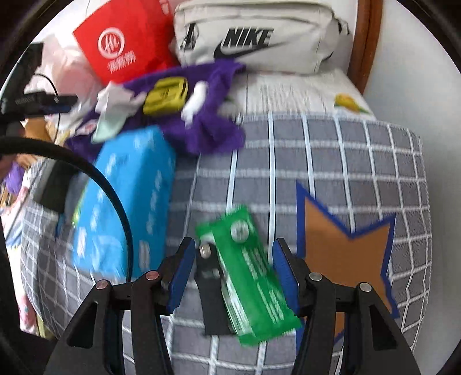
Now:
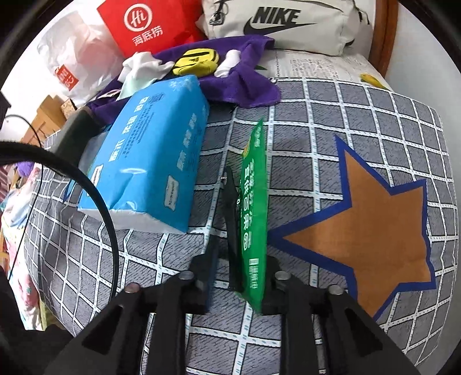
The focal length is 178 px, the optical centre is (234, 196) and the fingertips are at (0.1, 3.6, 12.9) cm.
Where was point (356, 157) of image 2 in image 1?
[316, 204]
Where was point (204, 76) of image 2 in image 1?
[172, 116]
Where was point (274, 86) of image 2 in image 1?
[238, 130]
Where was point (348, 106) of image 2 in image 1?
[314, 147]
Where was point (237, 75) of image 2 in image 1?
[200, 125]
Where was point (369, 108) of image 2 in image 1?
[337, 146]
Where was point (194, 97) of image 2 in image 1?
[158, 155]
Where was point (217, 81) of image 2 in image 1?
[181, 132]
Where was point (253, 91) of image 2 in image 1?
[215, 138]
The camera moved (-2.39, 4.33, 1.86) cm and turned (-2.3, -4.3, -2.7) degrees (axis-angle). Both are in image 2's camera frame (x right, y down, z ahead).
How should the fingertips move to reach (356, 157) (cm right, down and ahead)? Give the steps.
Same point in image 1: (316, 204)
Lens distortion: too large to triangulate
Estimated depth ≈ 14.0 cm
Right of the camera ≈ 11.8 cm
Down from the camera ≈ -3.8 cm
From the fingertips = (right, down, depth) − fingertips = (11.8, -3.8, 14.0) − (0.1, 3.6, 12.9) = (11.7, -7.4, 1.1) cm
Between the fingers? no
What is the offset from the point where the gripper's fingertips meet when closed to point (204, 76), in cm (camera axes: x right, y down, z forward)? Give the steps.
Same point in image 1: (172, 116)
Lens distortion: too large to triangulate
Estimated depth ≈ 22.8 cm
Right of the camera ≈ -4.7 cm
Down from the camera ≈ -18.6 cm
From the fingertips = (right, down, depth) − fingertips = (-4.7, -18.6, 22.8) − (0.1, 3.6, 12.9) = (-4.8, -22.2, 9.9) cm
Between the fingers? no
